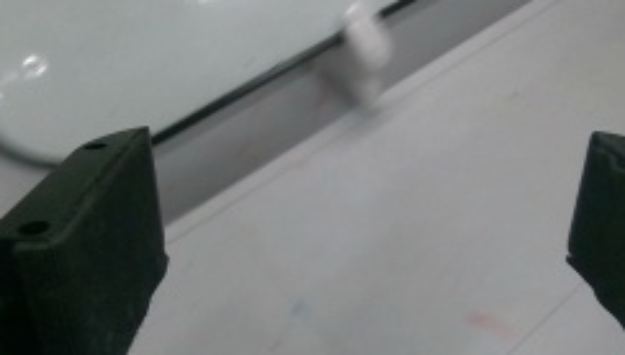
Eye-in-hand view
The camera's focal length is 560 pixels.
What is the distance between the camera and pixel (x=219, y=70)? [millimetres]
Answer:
Somewhere near 174 millimetres.
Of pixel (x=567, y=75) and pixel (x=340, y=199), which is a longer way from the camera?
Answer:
My answer is pixel (x=567, y=75).
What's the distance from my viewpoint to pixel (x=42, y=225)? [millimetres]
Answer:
Pixel (x=42, y=225) sits about 75 millimetres away.
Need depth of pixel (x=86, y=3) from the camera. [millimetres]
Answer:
About 158 millimetres.
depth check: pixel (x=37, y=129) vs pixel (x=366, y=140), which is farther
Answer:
Probably pixel (x=366, y=140).
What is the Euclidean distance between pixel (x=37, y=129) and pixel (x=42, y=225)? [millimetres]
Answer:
About 88 millimetres apart.
